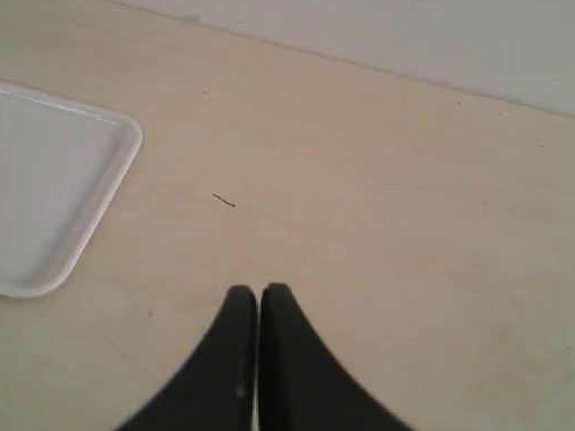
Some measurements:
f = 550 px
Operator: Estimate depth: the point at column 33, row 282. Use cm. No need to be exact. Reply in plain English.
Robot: The range from the camera to the point at column 33, row 282 is 41 centimetres.
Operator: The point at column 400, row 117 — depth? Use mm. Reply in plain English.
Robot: Measured from the camera, the point at column 400, row 117 is 590 millimetres away.
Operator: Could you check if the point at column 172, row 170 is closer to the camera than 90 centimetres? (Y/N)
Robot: Y
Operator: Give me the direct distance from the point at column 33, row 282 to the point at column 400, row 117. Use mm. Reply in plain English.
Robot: Straight-line distance, the point at column 33, row 282 to the point at column 400, row 117: 389 millimetres.
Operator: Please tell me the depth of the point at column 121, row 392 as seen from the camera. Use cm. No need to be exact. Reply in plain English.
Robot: Relative to the camera, the point at column 121, row 392 sits at a depth of 37 centimetres.
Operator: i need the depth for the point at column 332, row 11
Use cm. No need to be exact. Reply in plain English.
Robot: The camera is separated from the point at column 332, row 11 by 58 centimetres.
